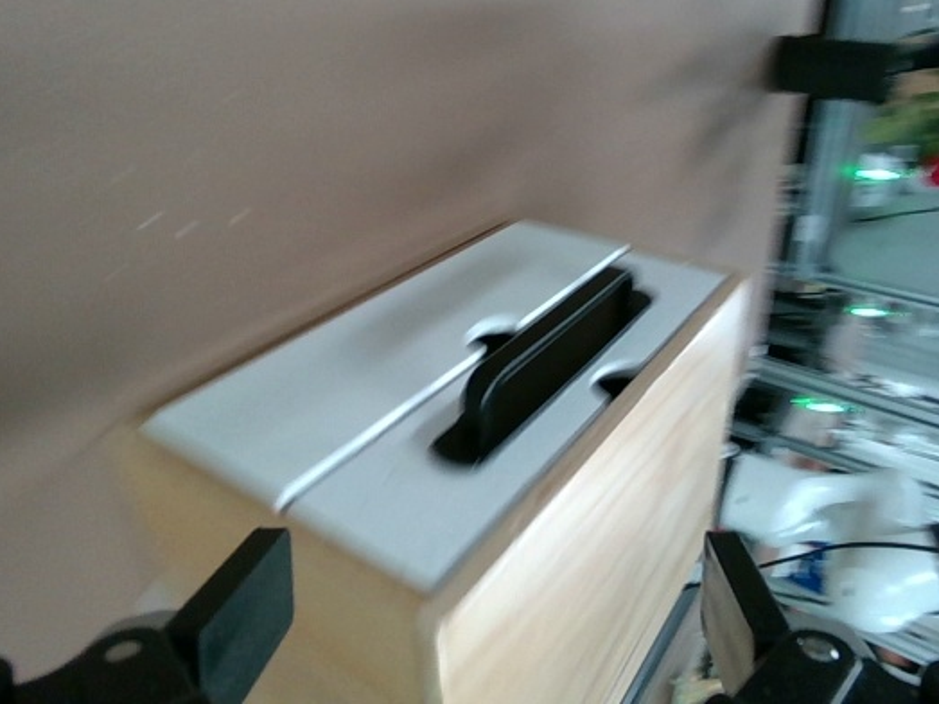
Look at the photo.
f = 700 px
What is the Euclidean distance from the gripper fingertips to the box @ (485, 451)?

Roughly 15.9 cm

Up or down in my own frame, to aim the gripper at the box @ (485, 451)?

Down

